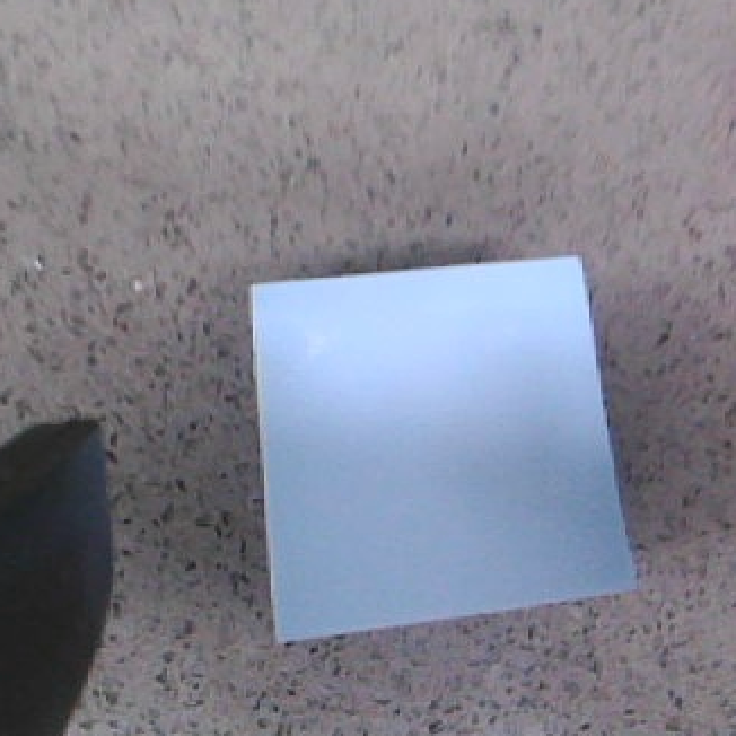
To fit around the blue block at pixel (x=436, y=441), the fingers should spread 6 cm.
